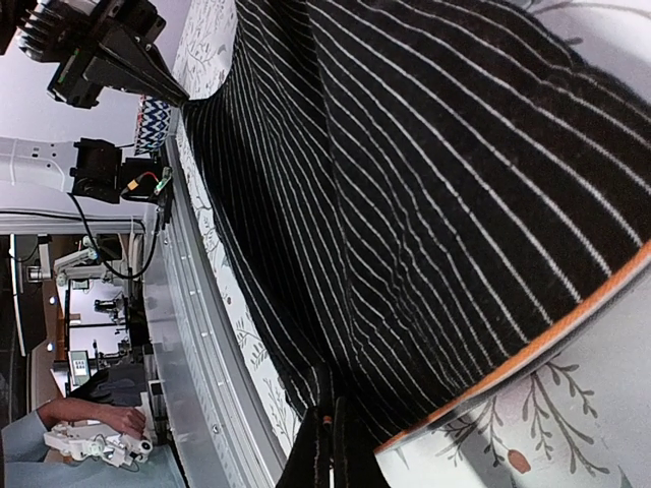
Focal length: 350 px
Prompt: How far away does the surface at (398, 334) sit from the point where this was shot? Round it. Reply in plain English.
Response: Measured from the camera, the surface at (398, 334) is 0.10 meters away.

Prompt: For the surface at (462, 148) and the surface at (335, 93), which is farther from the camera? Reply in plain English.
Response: Comparing the surface at (462, 148) with the surface at (335, 93), the object at greater depth is the surface at (335, 93).

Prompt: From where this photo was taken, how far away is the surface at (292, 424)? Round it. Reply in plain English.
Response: Seen from the camera, the surface at (292, 424) lies at a depth of 0.17 meters.

